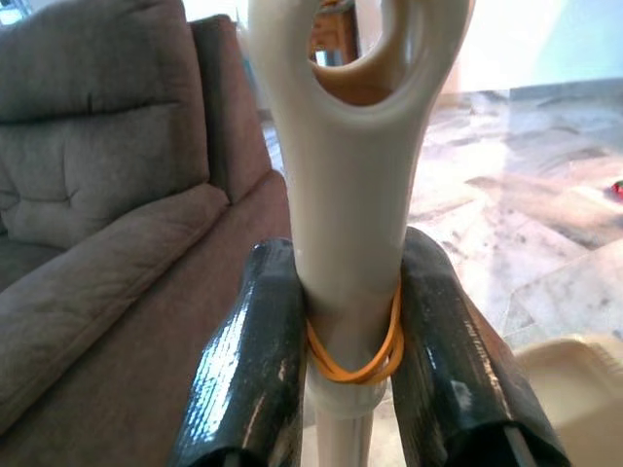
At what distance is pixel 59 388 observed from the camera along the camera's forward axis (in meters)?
0.53

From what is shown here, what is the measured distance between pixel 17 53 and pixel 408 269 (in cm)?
105.7

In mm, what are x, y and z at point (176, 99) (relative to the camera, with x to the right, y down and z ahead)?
(-277, -266, 799)

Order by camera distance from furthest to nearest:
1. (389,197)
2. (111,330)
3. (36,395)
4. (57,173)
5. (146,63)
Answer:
(57,173)
(146,63)
(111,330)
(36,395)
(389,197)

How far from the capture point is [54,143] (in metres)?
0.89

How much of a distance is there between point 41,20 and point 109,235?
18.18 inches

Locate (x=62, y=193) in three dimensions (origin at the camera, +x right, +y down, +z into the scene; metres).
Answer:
(-0.581, -0.089, 0.917)

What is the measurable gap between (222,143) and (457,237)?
0.93 meters

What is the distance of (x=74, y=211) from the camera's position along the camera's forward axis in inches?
35.83

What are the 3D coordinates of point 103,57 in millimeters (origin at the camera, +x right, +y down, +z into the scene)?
(-414, -342, 780)

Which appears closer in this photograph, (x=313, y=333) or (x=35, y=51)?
(x=313, y=333)

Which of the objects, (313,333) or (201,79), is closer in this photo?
(313,333)

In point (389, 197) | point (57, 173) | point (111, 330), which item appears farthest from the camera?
point (57, 173)

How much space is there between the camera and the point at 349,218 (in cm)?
6.3

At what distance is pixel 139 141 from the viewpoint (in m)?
0.81

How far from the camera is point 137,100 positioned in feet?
2.61

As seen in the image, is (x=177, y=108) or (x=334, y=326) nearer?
(x=334, y=326)

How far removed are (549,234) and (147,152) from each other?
50.01 inches

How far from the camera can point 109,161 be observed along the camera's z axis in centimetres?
82.7

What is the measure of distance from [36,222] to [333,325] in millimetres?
1150

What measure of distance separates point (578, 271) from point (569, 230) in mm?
223

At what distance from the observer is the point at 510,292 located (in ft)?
3.81

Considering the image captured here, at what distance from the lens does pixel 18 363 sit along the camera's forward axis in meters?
0.50
